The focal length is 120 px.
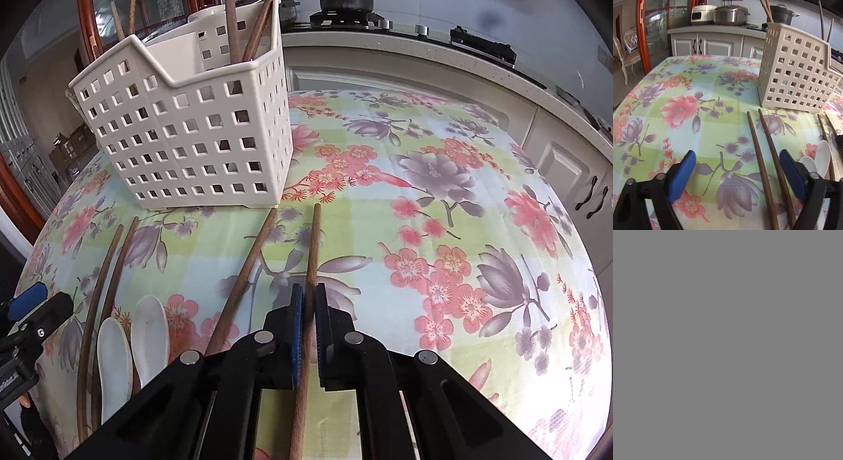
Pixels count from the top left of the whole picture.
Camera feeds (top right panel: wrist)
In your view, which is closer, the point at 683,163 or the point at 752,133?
the point at 683,163

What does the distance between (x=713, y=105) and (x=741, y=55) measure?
0.651 m

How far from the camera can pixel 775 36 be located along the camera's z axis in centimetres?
13.5

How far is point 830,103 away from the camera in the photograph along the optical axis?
0.258 meters

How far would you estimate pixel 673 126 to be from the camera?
0.582 ft

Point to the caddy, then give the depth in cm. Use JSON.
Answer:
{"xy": [797, 77], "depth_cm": 16.3}

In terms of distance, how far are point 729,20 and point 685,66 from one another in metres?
0.782

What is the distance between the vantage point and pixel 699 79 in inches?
11.10

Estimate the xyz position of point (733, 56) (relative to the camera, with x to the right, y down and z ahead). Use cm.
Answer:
(3.1, -40.7, 76.6)

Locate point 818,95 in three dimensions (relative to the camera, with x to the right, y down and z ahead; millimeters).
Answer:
(169, -39, 177)

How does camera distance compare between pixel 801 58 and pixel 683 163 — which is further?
pixel 801 58

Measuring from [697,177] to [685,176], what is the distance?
4.8cm

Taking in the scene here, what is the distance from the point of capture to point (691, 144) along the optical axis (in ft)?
0.516

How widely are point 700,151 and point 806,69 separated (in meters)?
0.197

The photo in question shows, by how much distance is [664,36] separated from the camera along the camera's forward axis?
1003mm

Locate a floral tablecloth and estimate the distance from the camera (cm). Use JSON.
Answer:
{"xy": [679, 108], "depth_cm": 20.6}

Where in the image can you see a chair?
(631, 58)

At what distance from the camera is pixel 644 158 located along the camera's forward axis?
0.135 metres

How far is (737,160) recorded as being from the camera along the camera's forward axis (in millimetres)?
145

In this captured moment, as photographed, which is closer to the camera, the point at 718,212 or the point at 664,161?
the point at 718,212
